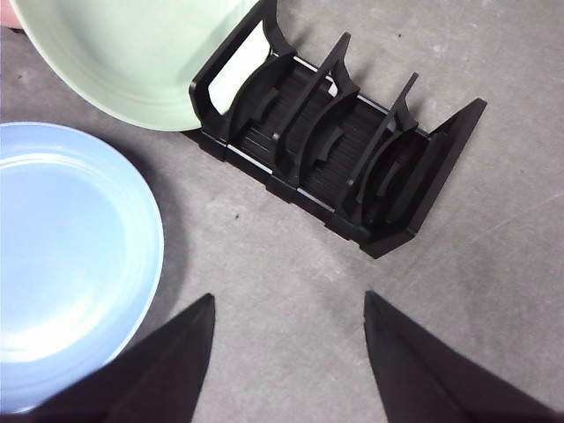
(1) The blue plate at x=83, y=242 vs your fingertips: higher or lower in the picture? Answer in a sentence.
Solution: In the picture, the blue plate at x=83, y=242 appears higher than the fingertips.
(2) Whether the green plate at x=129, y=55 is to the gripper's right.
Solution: no
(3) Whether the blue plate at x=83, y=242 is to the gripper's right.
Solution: no
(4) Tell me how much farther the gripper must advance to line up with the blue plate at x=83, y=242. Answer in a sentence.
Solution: The fingertips would draw level with the blue plate at x=83, y=242 after a forward move of 0.16 meters.
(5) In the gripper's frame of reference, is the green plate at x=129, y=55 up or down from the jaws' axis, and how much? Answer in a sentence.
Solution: In the gripper frame, the vertical correction needed to align with the green plate at x=129, y=55 is 0.07 meters up.
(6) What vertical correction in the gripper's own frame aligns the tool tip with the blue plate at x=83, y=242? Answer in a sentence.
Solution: The up/down offset of the blue plate at x=83, y=242 from the tool axis, in the tool frame, is 0.06 meters down.
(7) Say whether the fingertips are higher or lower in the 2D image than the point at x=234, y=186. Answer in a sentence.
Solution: In the 2D image, the fingertips appear lower than the point at x=234, y=186.
